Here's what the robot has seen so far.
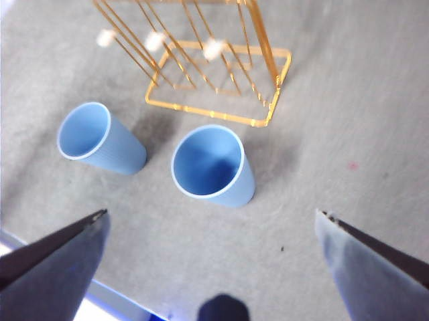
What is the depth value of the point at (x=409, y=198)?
33.7 cm
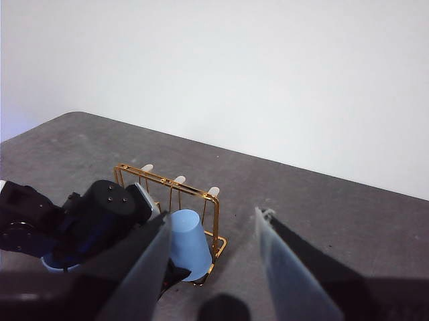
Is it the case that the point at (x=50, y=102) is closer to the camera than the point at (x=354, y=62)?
no
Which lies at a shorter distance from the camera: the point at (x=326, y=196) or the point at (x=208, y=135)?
the point at (x=326, y=196)
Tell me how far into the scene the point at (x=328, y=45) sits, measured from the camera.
72.9 cm
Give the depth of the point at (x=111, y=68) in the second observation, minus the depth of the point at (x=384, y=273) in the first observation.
92.1 cm
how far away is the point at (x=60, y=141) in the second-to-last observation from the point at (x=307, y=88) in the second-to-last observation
34.5 cm
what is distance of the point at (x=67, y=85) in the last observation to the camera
110.0 cm
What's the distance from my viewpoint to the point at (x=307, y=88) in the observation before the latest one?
42.7 cm
